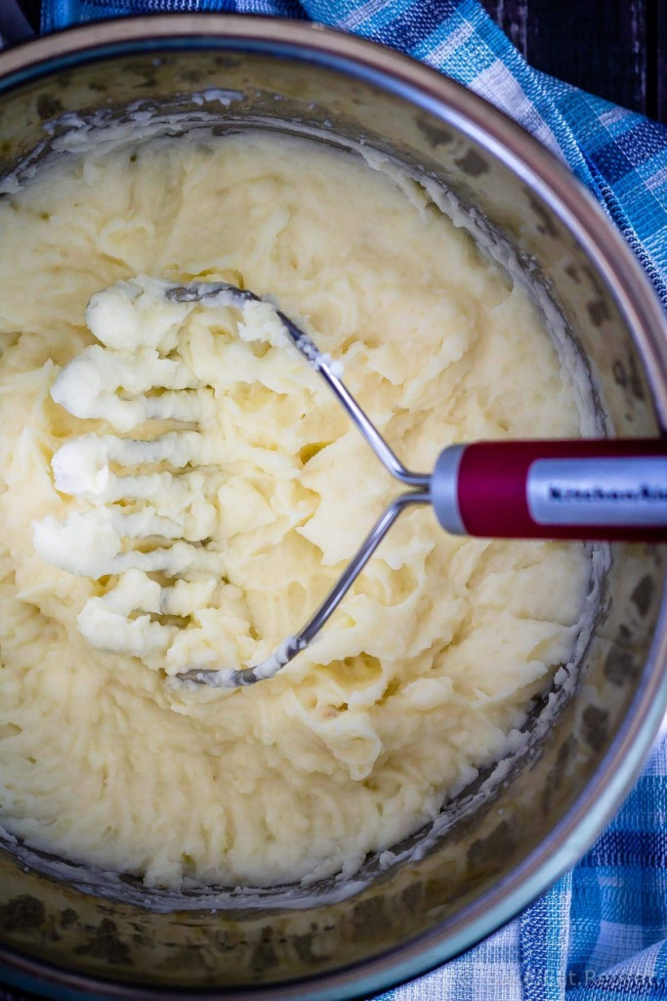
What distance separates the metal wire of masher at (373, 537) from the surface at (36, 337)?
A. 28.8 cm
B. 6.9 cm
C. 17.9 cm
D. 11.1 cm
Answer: D.
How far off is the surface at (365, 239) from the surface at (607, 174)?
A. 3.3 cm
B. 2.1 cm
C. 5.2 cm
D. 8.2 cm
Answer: D.
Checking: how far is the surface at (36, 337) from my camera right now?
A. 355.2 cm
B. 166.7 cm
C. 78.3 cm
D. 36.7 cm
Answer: D.
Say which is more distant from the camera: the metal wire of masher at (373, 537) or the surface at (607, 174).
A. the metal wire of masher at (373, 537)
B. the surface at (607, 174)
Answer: B.
